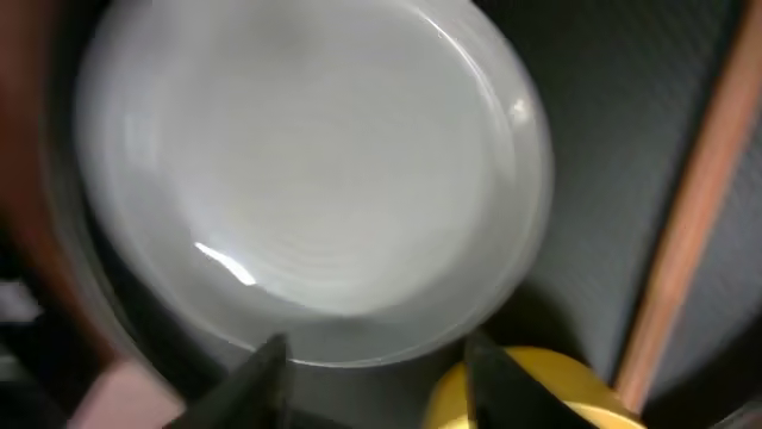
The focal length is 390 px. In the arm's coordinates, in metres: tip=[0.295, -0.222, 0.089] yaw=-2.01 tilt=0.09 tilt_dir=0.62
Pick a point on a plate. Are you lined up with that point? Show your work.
Plate: pixel (345, 167)
Going straight down, the gripper lands at: (395, 210)
Gap right in the picture ≈ -0.022 m
Gap up in the picture ≈ 0.019 m
Picture right, in the arm's axes = (cos(yaw), sin(yaw)) = (cos(-2.01), sin(-2.01)) = (-0.425, -0.905)
Picture up, in the arm's axes = (-sin(yaw), cos(yaw)) = (0.905, -0.425)
Move = gap right × picture right + gap up × picture up = -0.022 × (-0.425, -0.905) + 0.019 × (0.905, -0.425) = (0.027, 0.012) m
New position = tip + move = (0.295, -0.222) + (0.027, 0.012) = (0.322, -0.210) m
Length of the move = √(0.027² + 0.012²) = 0.030 m
Lined up (within 0.02 m)? 0.030 ≥ 0.02, so no
